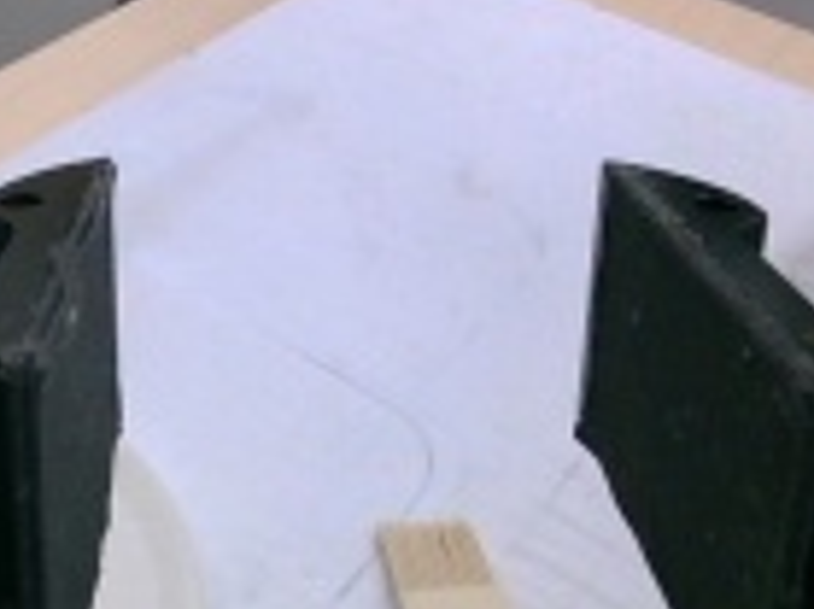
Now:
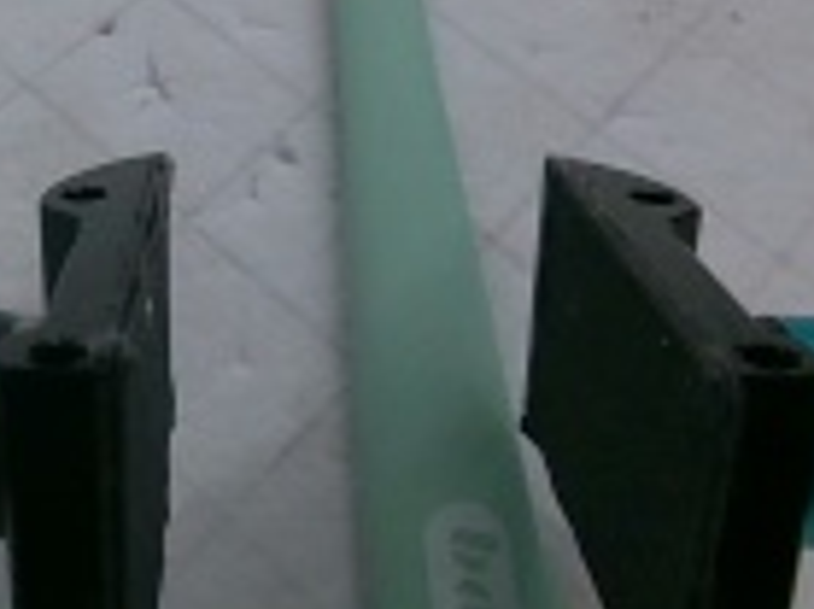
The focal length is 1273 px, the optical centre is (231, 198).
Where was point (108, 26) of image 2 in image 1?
out of view
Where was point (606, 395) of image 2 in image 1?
on the gripper
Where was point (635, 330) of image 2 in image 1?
on the gripper
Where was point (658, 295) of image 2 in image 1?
on the gripper
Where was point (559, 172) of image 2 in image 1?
on the gripper
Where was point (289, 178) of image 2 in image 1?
out of view
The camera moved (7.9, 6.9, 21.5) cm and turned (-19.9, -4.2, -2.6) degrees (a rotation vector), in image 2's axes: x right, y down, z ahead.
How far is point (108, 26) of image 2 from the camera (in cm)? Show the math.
In image 1: out of view, so can't triangulate
Depth ≈ 14.1 cm
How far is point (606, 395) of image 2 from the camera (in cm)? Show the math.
In image 1: it moves with the camera, so can't triangulate
Depth ≈ 8.4 cm
